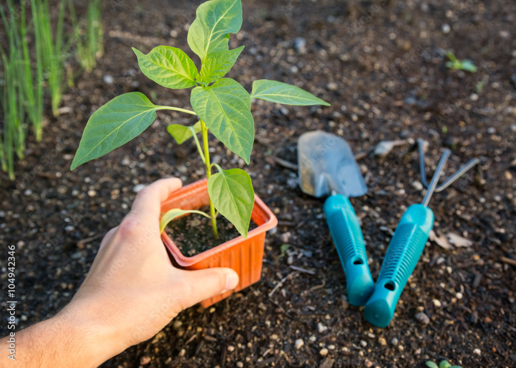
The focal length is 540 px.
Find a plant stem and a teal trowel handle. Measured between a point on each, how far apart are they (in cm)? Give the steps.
Plant stem: at (208, 176), depth ≈ 48.9 cm
Teal trowel handle: at (399, 264), depth ≈ 52.6 cm
Gap across the image ≈ 20.1 cm
Depth gap = 52.6 − 48.9 = 3.7 cm
Total distance = √(gap across the image² + depth gap²) = √(20.1² + 3.7²) = 20.4 cm
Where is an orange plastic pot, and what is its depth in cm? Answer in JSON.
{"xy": [225, 251], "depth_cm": 50.2}
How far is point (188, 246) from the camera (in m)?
0.534
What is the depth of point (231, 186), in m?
0.448
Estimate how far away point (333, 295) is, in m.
0.580
